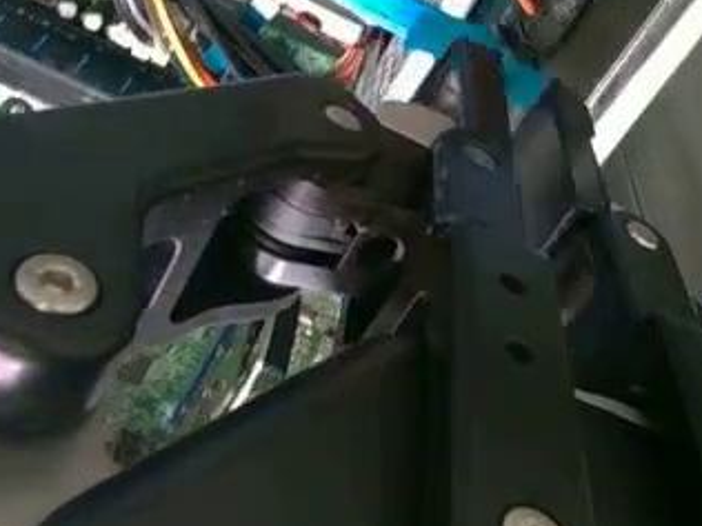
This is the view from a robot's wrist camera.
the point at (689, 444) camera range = 82 mm.
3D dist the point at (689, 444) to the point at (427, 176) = 48 mm.
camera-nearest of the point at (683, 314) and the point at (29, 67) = The point at (683, 314).
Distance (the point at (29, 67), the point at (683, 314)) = 260 mm.
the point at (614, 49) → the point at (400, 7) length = 42 mm.
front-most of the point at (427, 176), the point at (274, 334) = The point at (427, 176).
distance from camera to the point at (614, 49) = 161 mm.
